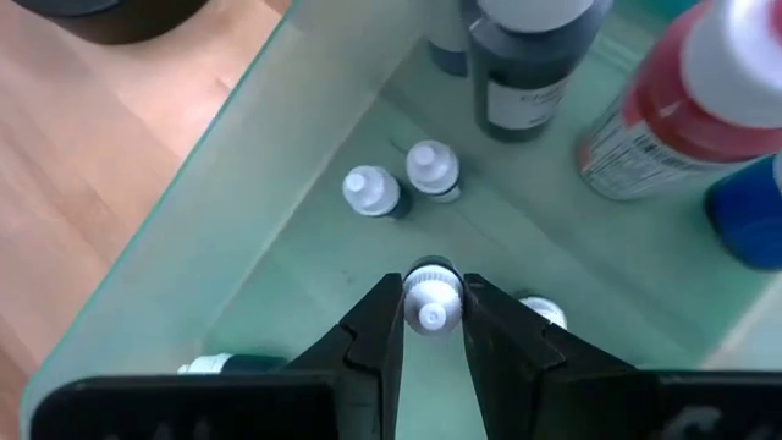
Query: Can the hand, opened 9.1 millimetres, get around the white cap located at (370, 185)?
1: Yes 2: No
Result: 2
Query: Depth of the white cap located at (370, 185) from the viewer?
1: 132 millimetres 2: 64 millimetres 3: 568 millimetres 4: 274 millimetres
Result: 1
